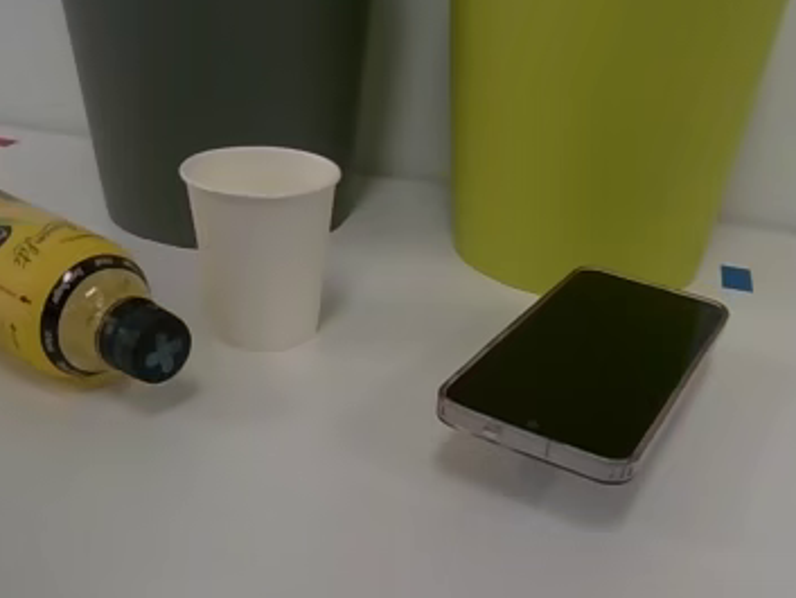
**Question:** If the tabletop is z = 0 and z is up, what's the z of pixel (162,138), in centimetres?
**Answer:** 6.5 cm

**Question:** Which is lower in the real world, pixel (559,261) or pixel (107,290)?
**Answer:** Pixel (559,261)

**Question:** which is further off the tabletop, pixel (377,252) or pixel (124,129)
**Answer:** Pixel (124,129)

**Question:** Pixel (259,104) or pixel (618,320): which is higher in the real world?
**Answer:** Pixel (259,104)

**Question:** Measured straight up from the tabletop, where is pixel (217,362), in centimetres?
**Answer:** 0.0 cm

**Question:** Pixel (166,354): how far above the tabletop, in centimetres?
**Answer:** 3.1 cm

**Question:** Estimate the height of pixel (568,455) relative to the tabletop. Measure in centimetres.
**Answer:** 3.5 cm

